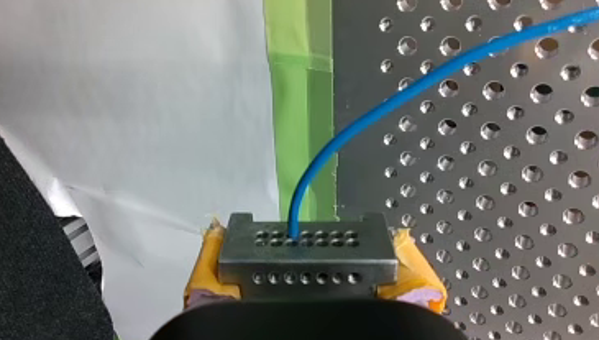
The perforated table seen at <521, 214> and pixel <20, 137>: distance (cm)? Roughly 45.1 centimeters
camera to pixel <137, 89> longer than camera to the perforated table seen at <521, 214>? Yes
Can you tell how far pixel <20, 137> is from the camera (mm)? Roughly 482 millimeters
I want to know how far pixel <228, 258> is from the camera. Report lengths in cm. Roughly 12.0 centimeters
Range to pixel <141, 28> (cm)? Roughly 32.3 centimeters
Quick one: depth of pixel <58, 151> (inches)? Roughly 18.3 inches
